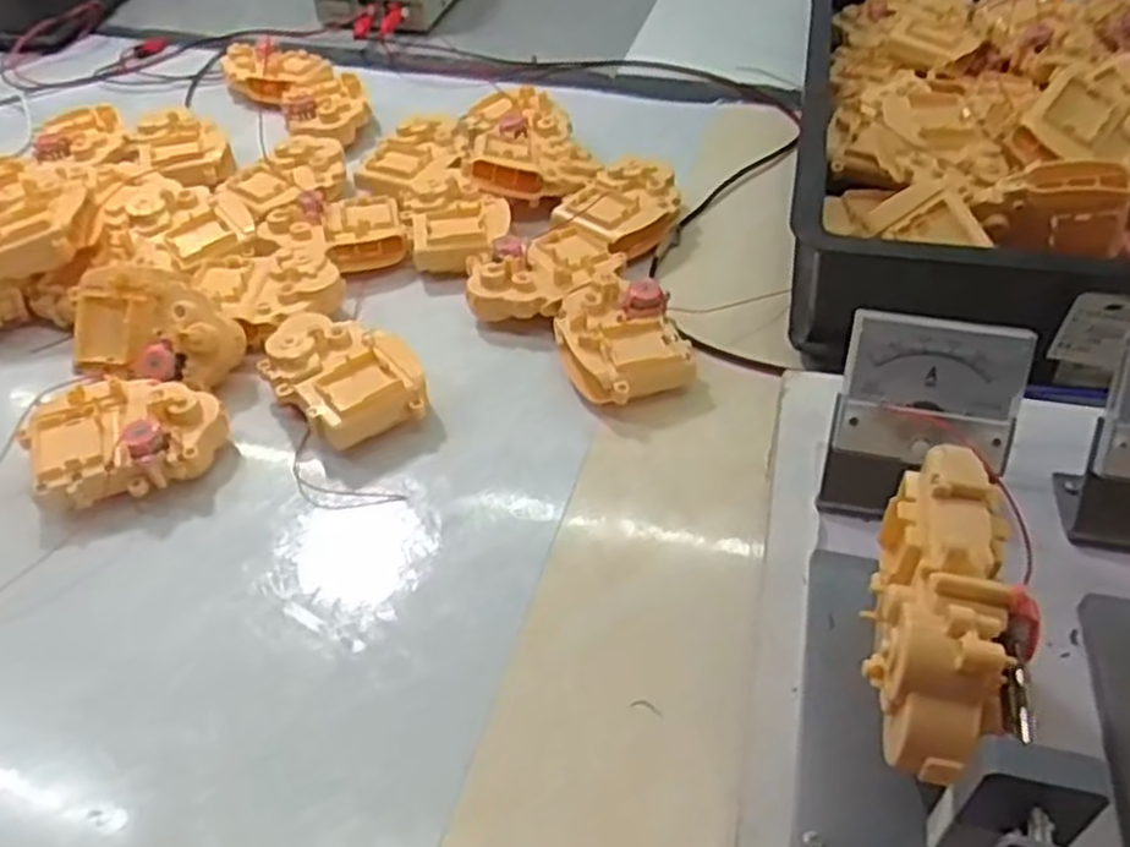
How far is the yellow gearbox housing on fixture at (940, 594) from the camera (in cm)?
25.7
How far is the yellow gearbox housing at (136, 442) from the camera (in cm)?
47.8
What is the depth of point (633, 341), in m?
0.508
